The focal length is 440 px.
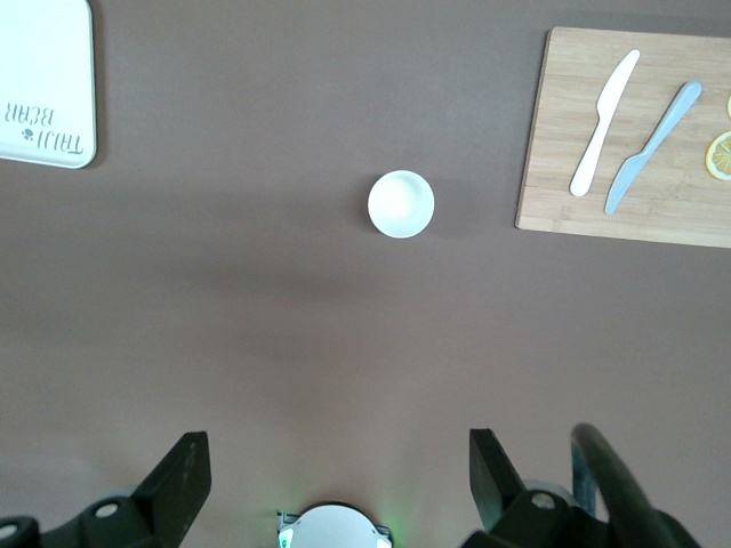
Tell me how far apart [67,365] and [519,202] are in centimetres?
70.9

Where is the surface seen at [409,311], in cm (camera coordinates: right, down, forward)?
(5.8, 5.0, 62.6)

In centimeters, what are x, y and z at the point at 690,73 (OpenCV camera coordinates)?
(37.7, -23.7, 51.3)

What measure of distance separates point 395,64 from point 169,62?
28.5cm

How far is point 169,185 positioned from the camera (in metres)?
0.595

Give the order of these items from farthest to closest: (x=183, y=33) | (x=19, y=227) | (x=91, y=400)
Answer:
(x=91, y=400) > (x=19, y=227) > (x=183, y=33)

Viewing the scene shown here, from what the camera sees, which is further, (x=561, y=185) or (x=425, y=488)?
(x=425, y=488)

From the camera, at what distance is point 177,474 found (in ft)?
0.408

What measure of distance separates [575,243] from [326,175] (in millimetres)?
344

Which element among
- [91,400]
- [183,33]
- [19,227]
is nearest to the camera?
[183,33]

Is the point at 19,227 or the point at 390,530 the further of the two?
the point at 390,530

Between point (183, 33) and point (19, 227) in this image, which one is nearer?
point (183, 33)

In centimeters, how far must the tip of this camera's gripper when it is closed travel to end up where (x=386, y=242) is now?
45.2

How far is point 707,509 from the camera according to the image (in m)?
0.686

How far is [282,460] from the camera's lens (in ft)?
2.310

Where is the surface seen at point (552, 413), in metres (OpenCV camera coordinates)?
(0.275, 0.207, 0.657)

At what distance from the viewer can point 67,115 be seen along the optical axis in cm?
57.5

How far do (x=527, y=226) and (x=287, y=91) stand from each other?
35.2cm

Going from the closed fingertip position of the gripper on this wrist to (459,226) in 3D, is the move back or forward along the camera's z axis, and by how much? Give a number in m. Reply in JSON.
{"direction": "forward", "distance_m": 0.428}

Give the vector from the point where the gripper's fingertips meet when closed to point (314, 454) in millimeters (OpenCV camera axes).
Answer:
(-74, 224, 534)

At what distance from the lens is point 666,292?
0.598 metres

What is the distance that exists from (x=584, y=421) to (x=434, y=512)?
27.9 cm

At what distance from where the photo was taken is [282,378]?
0.664 metres

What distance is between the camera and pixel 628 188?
0.552 metres

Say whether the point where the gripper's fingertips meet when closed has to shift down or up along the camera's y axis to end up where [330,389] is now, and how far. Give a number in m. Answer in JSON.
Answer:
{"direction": "down", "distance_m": 0.112}

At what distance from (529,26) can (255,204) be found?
0.406 metres

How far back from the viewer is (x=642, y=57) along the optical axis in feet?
1.680
